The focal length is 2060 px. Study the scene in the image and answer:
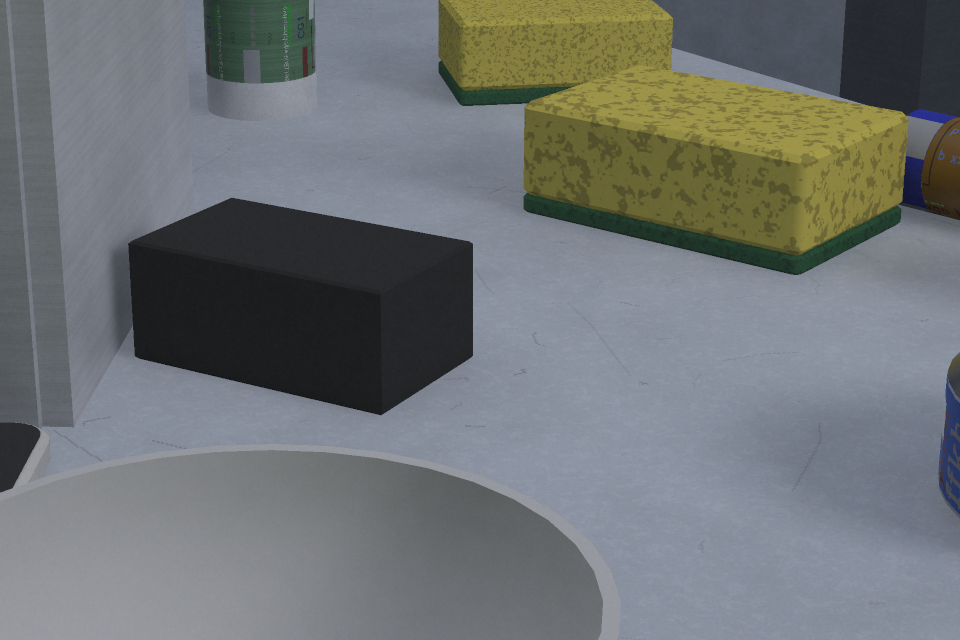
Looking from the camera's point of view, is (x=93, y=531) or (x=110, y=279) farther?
(x=110, y=279)

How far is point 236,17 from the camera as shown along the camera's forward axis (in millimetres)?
787

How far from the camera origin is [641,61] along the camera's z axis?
2.719 ft

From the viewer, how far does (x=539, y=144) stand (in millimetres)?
680

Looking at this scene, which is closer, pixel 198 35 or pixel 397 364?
pixel 397 364

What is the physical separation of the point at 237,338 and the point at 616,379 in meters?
0.102

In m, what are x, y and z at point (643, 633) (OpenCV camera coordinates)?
(0.034, 0.065, 0.424)

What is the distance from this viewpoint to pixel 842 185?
0.641m

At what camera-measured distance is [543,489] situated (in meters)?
0.489

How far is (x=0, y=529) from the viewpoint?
38.7 centimetres

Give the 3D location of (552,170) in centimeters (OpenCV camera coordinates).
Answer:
(2.4, -4.9, 67.9)

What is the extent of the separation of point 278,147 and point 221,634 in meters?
0.385

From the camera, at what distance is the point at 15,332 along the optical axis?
1.673ft

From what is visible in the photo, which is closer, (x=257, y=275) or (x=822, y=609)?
(x=822, y=609)

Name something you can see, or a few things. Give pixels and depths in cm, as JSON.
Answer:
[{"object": "sponge", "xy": [716, 166], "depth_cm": 63.9}]

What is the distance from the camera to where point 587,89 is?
2.283 ft

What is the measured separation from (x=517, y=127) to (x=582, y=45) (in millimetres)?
53

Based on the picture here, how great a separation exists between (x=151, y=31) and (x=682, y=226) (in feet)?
0.579
